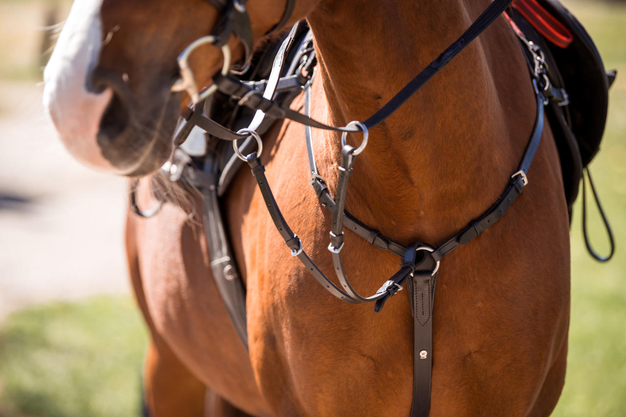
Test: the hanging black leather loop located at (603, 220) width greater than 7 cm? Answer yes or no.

No.

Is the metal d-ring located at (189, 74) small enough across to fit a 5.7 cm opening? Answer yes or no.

No.

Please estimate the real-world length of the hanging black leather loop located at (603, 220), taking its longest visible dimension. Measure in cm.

In the real world, the longest dimension of the hanging black leather loop located at (603, 220) is about 20 cm.

